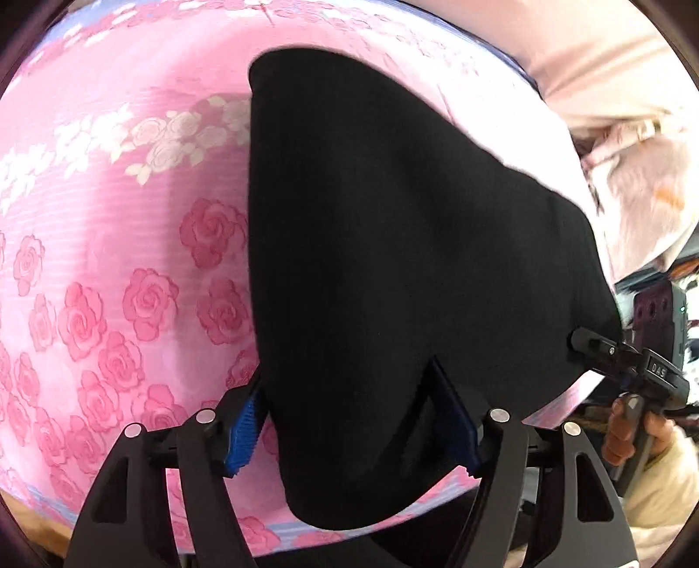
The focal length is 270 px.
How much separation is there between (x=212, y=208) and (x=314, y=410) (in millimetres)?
111

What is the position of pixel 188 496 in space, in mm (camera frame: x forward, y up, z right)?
(40, -47, -38)

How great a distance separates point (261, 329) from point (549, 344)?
189 millimetres

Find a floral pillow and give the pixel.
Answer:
[642, 192]

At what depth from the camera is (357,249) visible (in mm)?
98

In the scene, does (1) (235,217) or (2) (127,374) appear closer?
(2) (127,374)

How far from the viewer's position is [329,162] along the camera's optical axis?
94 millimetres

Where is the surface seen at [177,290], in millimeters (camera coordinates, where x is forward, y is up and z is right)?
(111, 1, -84)

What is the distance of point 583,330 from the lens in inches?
6.30

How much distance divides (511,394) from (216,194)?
0.685 ft

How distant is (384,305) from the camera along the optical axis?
0.103m

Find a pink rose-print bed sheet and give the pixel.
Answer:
[109,245]

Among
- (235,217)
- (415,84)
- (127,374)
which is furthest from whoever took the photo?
(415,84)

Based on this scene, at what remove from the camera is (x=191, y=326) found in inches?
4.38

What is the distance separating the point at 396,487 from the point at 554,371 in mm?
146

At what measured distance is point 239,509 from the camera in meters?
0.097

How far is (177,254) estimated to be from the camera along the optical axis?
4.47 inches

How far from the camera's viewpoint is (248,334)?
12.2 centimetres
